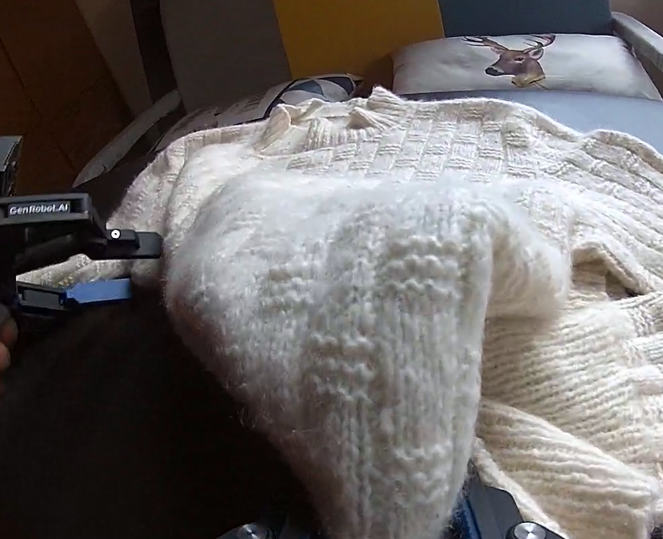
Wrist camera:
(1) Can you see whether the point at column 453, row 131 or the point at column 78, row 400 is farther from the camera?
Solution: The point at column 453, row 131.
(2) Estimate how far from the lens the point at column 305, row 109 is. Answer in centimeters. Round it. Say it as you would aloud.
Solution: Forty-one centimetres.
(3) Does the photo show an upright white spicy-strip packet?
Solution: No.
(4) Find the cream chunky-knit sweater and give the pixel. If it isn't there, say "skip".
Solution: column 633, row 291
(5) Range to the thick sleeve at column 385, row 385? Answer in centimeters. Round it. Say it as you would aloud. If it isn't there, say "skip".
Solution: Nine centimetres.
(6) Find the deer-print cushion and give the pixel. If it isn't there, say "skip".
Solution: column 519, row 59
